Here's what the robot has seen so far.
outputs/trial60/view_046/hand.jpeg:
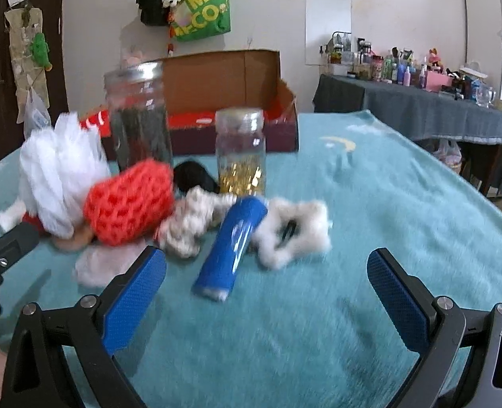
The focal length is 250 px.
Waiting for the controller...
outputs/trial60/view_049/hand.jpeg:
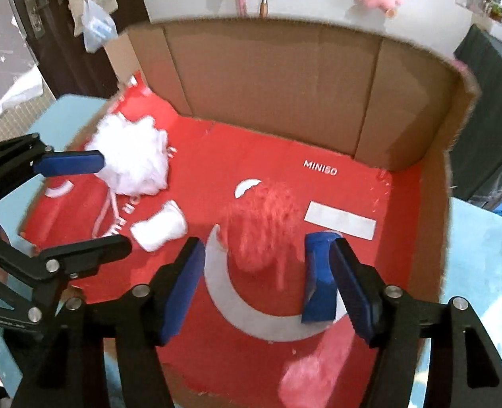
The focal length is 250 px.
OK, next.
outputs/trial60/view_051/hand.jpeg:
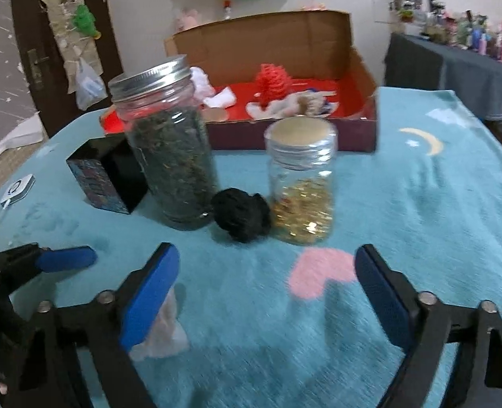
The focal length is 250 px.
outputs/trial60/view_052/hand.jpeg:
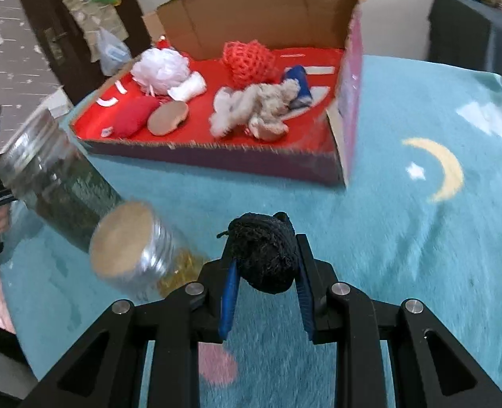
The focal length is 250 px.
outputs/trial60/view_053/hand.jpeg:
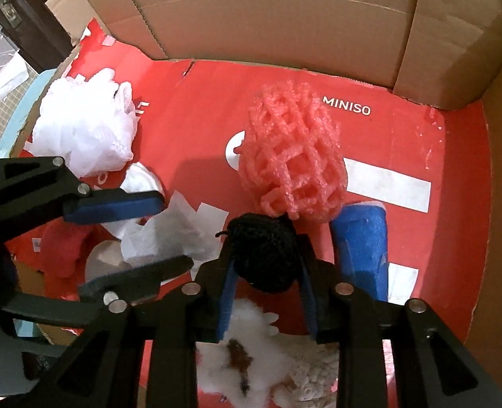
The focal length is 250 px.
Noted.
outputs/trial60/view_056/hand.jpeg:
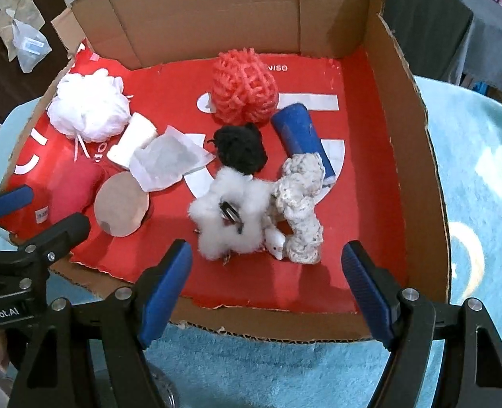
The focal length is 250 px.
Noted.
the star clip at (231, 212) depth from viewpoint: 6.3 inches
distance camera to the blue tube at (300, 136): 6.9 inches
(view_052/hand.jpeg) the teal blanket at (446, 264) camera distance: 4.3 inches
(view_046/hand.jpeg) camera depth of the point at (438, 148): 40.3 inches
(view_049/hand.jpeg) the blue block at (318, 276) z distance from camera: 6.9 inches
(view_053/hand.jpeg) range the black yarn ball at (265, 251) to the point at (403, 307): 2.4 inches
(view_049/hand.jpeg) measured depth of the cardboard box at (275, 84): 8.2 inches
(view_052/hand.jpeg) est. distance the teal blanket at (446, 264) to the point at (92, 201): 8.9 inches
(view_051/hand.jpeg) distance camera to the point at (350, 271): 5.7 inches
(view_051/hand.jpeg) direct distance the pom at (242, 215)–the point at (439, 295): 5.5 inches
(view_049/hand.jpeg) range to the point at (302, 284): 7.4 inches
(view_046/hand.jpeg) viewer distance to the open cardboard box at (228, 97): 20.1 inches
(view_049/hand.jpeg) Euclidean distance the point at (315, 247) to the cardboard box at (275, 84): 5.9 inches
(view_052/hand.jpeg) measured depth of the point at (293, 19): 10.8 inches
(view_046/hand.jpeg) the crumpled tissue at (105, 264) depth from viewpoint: 5.7 inches
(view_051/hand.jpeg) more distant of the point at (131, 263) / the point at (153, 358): The point at (131, 263)
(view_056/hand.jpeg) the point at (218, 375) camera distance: 5.4 inches
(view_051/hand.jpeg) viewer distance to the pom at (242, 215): 6.1 inches
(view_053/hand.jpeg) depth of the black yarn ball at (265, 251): 4.1 inches
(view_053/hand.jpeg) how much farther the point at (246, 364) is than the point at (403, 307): 1.5 inches
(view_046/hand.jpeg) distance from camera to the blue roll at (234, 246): 5.8 inches
